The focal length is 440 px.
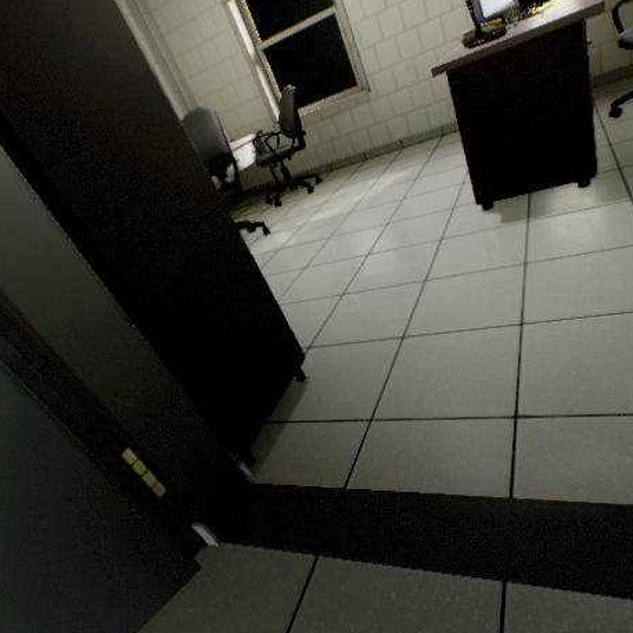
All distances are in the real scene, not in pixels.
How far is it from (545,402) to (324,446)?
2.47 feet

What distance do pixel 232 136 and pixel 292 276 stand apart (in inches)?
152

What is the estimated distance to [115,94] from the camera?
4.41ft

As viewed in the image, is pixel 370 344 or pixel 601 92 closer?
pixel 370 344

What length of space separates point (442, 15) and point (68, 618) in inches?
214

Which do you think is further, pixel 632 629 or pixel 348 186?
pixel 348 186

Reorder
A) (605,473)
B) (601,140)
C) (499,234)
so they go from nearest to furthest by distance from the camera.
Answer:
(605,473) → (499,234) → (601,140)

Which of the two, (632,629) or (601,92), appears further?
(601,92)

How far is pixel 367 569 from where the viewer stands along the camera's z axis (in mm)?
1102

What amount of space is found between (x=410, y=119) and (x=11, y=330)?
5071mm

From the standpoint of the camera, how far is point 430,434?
1.40 meters

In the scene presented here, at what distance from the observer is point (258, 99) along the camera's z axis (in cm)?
581

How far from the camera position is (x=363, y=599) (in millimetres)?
1044

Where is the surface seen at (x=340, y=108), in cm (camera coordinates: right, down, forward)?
(32, -248, 546)

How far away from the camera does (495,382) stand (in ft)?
4.81

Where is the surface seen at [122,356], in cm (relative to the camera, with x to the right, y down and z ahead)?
(-49, 11, 120)

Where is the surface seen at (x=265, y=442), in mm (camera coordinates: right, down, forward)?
(-188, 492, 1721)

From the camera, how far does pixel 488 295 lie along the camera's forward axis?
194cm

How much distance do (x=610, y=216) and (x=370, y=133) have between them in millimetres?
3874

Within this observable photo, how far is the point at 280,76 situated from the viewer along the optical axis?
567 cm

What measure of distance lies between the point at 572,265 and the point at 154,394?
5.73 feet

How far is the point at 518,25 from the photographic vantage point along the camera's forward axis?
262 cm

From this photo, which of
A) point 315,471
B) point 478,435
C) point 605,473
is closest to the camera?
point 605,473
